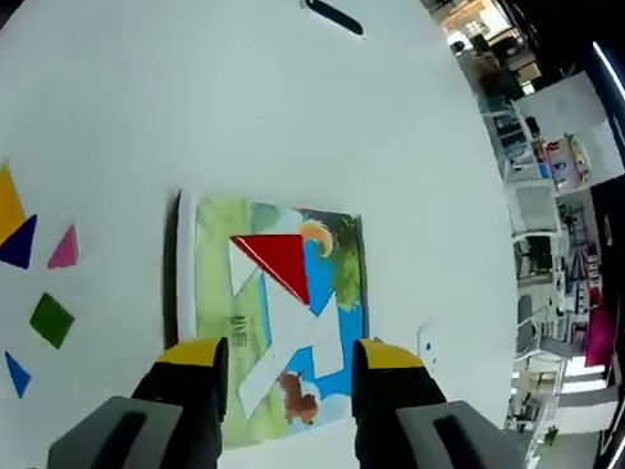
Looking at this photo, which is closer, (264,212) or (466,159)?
(264,212)

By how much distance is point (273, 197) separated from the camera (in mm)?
241

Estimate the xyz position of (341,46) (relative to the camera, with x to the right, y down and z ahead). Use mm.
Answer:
(52, -294, 352)

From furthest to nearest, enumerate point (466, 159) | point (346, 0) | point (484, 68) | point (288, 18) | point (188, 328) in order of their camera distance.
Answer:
point (484, 68) > point (466, 159) > point (346, 0) > point (288, 18) > point (188, 328)

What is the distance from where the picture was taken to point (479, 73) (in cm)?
364.9

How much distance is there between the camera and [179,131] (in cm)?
19.9

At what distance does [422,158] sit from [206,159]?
1.134 feet

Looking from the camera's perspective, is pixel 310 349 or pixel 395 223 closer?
pixel 310 349

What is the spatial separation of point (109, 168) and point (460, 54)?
548.1cm

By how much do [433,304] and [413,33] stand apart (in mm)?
715

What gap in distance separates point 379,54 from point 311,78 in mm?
229

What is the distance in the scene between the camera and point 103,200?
0.157m

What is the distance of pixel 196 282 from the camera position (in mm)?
170

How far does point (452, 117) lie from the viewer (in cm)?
55.9

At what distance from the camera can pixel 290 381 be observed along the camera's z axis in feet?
0.638

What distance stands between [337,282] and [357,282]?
0.024m

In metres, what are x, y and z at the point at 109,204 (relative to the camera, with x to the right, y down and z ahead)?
(-0.150, -0.020, 0.159)

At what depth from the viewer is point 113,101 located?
164mm

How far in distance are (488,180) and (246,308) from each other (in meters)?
0.726

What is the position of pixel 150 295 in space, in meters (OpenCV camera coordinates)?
(-0.117, 0.047, 0.169)

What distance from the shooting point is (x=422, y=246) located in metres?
0.364

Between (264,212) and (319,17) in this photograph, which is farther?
(319,17)

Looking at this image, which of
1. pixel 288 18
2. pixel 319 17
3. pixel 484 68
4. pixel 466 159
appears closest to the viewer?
pixel 288 18
